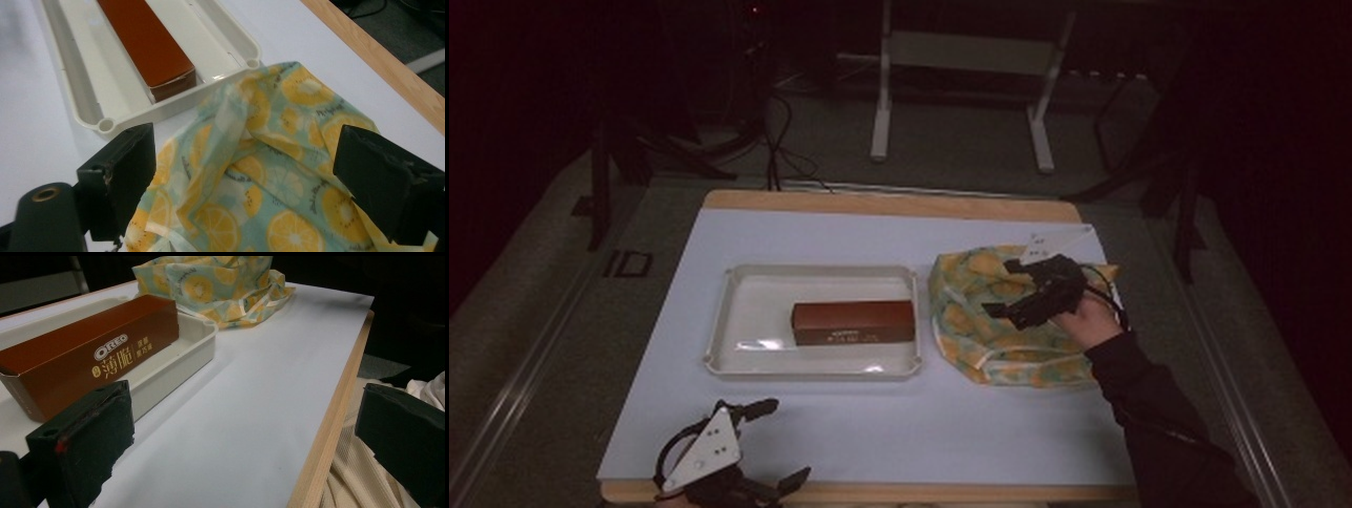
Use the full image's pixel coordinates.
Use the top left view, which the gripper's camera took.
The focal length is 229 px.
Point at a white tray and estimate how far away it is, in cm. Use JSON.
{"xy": [73, 89], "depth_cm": 22.9}
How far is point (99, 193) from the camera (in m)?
0.064
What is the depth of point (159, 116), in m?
0.237
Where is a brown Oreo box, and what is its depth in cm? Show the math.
Pixel: (144, 44)
Endpoints: (128, 53), (167, 30)
Size in pixels = sqrt((167 - 128)^2 + (53 - 30)^2) = 45 px
Physical size: about 4.8 cm
Distance from the camera = focal length * physical size / size in pixels = 229 * 4.8 / 45 = 24.4 cm
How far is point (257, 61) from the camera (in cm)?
25.1
